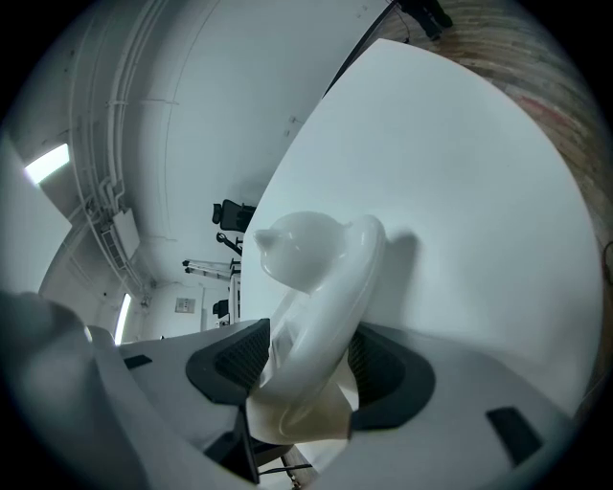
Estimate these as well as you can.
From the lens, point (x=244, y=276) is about 0.6 m away.
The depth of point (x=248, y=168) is 2.1 m.
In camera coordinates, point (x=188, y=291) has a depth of 3.2 m.
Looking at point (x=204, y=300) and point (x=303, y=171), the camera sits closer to point (x=303, y=171).
